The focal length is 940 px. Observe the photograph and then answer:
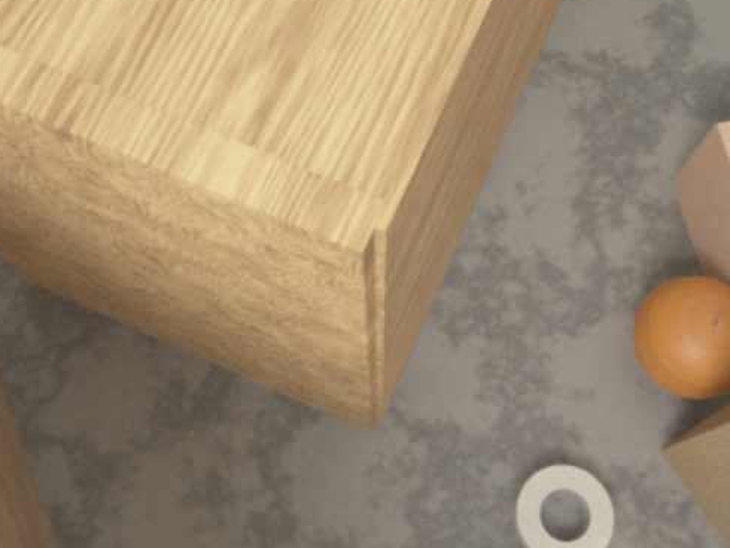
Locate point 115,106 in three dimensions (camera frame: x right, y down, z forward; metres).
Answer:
(-0.075, -0.050, 0.280)

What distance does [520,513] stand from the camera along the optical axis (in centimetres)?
60.4

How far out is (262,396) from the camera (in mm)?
646

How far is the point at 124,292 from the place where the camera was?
52.7 cm

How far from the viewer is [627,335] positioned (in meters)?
0.655

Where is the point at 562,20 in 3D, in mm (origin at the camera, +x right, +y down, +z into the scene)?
(155, -199, 728)

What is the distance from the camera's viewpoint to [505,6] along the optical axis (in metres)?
0.339

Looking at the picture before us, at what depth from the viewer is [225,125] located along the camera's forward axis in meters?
0.278

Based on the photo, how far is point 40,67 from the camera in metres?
0.284

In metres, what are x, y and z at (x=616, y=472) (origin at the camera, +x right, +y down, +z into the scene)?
(0.165, 0.130, 0.629)

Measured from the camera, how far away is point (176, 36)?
287 mm

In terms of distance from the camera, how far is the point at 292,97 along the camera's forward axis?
281 millimetres
